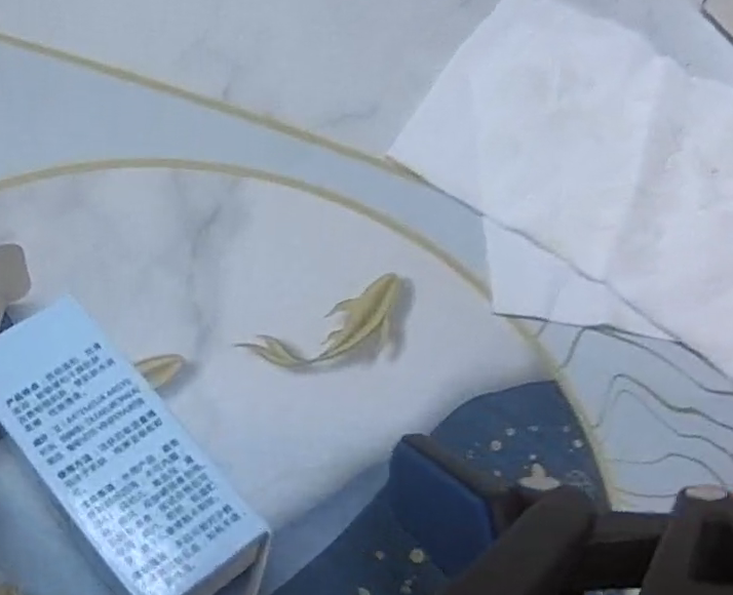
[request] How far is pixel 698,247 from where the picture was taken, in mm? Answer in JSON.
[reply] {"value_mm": 266}
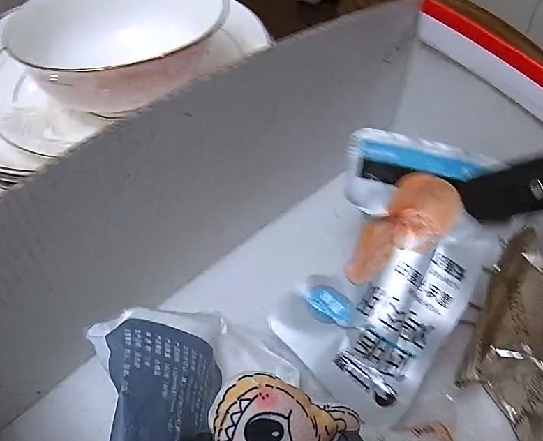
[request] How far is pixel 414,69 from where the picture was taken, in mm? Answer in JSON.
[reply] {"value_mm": 269}
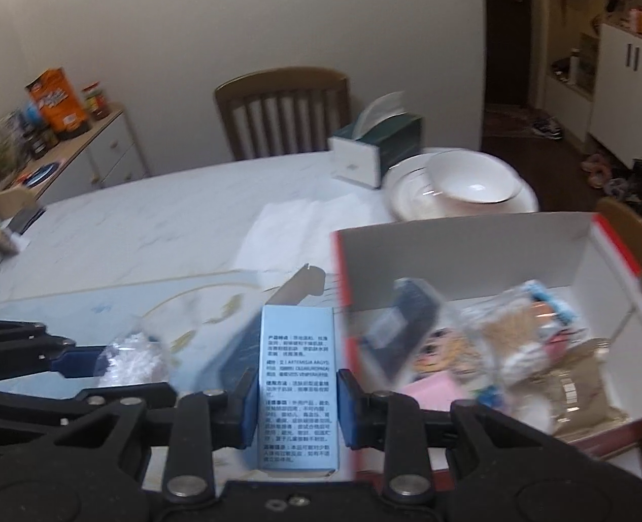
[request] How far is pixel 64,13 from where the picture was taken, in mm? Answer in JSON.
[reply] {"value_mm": 878}
